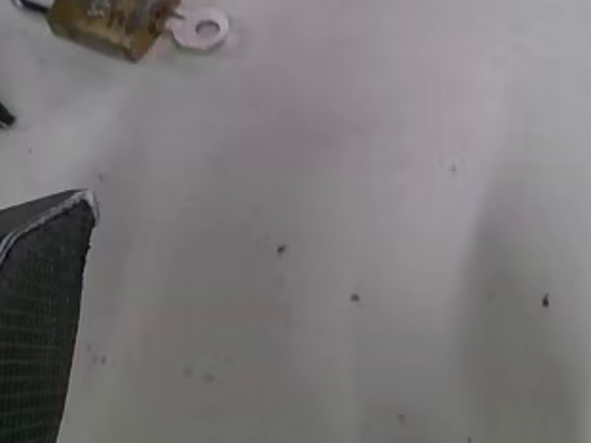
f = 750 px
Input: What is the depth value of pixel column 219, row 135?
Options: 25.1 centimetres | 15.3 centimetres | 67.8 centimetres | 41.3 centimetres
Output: 15.3 centimetres
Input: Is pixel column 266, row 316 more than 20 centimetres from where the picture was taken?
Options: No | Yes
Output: No
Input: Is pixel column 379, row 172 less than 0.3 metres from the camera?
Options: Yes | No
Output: Yes
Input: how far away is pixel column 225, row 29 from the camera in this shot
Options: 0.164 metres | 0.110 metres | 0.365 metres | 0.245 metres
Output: 0.164 metres
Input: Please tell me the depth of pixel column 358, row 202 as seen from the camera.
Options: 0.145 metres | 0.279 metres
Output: 0.145 metres
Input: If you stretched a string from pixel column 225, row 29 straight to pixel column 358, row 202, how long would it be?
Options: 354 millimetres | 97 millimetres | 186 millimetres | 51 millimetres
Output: 51 millimetres
